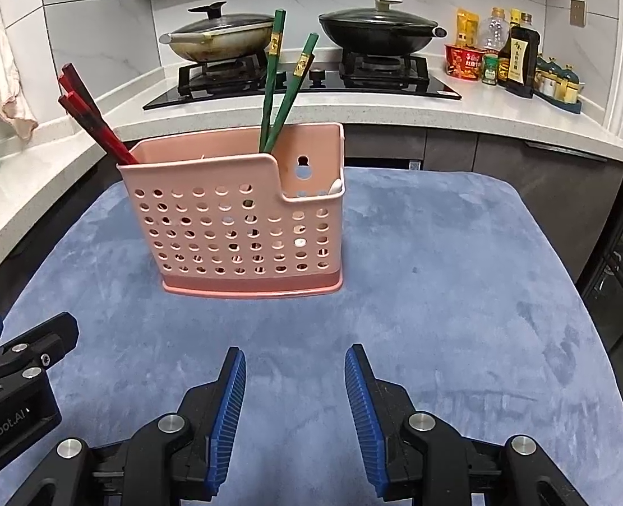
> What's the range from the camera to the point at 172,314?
31.5 cm
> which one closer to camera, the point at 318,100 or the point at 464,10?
The point at 318,100
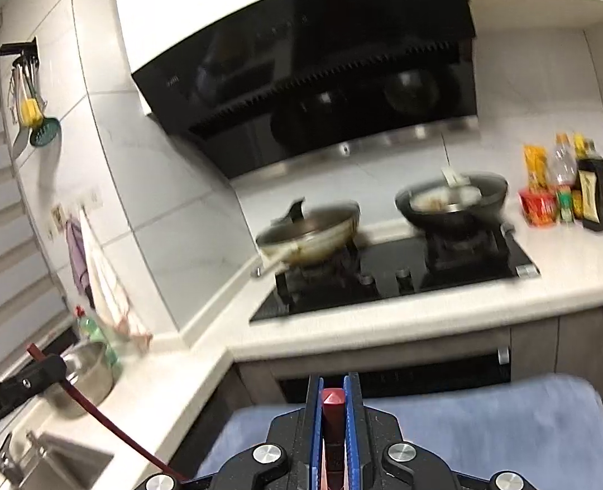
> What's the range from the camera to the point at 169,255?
92.1 cm
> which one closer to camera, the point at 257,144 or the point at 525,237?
The point at 525,237
